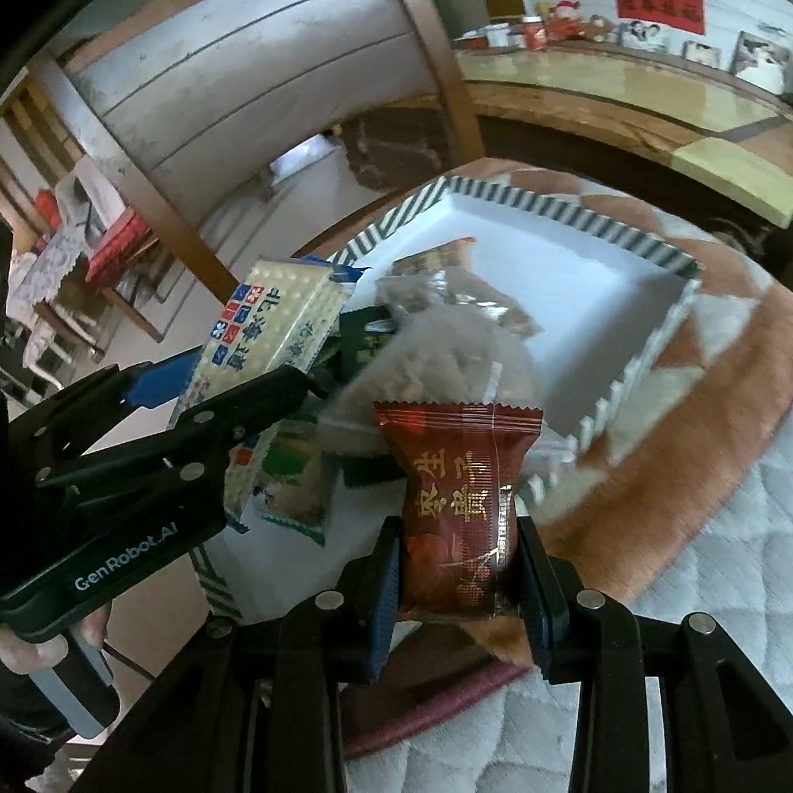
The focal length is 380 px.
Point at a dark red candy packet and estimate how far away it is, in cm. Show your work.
Pixel: (460, 455)
Opposite edges: (455, 620), (458, 404)
Span in the image = sqrt((458 - 455)^2 + (620 - 404)^2) = 216 px
True span ≈ 6.4 cm
Depth = focal length * true span / span in the image = 380 * 6.4 / 216 = 11.3 cm
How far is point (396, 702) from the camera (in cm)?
17.2
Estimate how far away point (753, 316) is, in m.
0.190
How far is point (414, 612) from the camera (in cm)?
9.8
